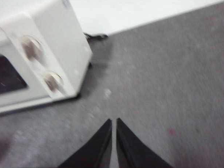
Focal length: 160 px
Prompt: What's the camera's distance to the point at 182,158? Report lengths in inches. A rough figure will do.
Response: around 9 in

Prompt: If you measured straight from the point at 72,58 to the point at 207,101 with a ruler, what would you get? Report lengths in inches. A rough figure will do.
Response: around 11 in

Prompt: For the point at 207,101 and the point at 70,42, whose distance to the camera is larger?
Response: the point at 70,42

